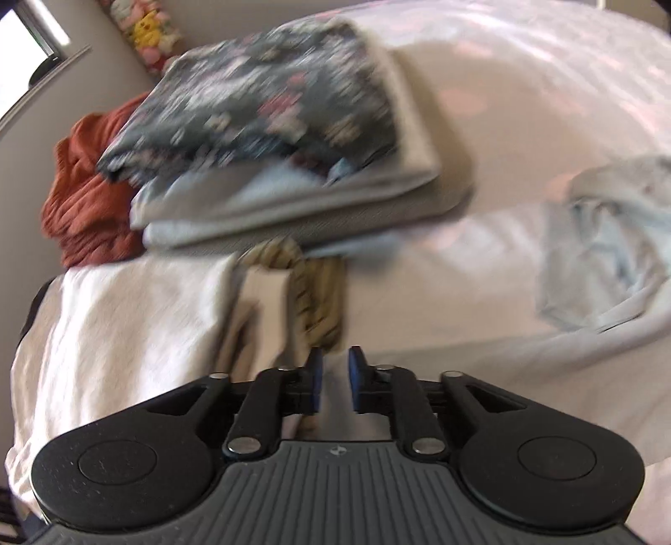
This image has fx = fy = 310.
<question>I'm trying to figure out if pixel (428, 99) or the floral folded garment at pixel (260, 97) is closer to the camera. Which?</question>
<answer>the floral folded garment at pixel (260, 97)</answer>
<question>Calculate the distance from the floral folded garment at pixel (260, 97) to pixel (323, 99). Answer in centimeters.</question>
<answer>4.7 cm</answer>
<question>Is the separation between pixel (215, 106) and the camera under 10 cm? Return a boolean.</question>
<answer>false</answer>
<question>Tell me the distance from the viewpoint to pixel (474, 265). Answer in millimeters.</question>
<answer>231 mm</answer>
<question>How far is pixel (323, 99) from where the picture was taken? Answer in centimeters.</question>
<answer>17.7 cm</answer>
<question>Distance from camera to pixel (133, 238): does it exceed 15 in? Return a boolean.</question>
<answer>false</answer>
